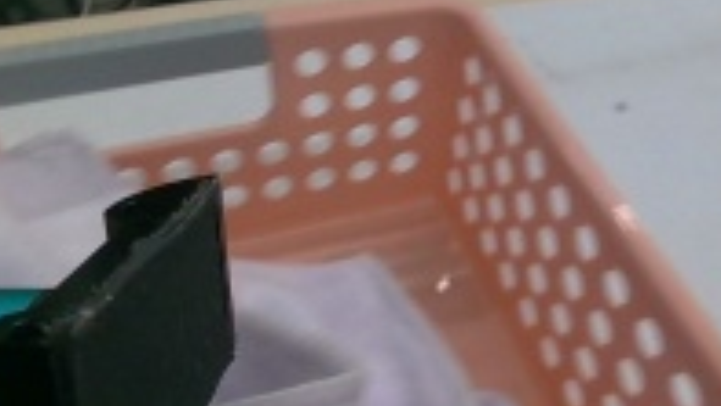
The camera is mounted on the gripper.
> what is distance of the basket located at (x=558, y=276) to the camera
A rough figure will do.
Approx. 22 centimetres
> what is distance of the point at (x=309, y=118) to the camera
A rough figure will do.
Approx. 26 centimetres
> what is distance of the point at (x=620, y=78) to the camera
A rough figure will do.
Approx. 36 centimetres
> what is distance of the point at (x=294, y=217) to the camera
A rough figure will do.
Approx. 29 centimetres
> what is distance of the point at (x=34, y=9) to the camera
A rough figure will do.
Approx. 150 centimetres
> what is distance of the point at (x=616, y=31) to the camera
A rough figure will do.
Approx. 39 centimetres
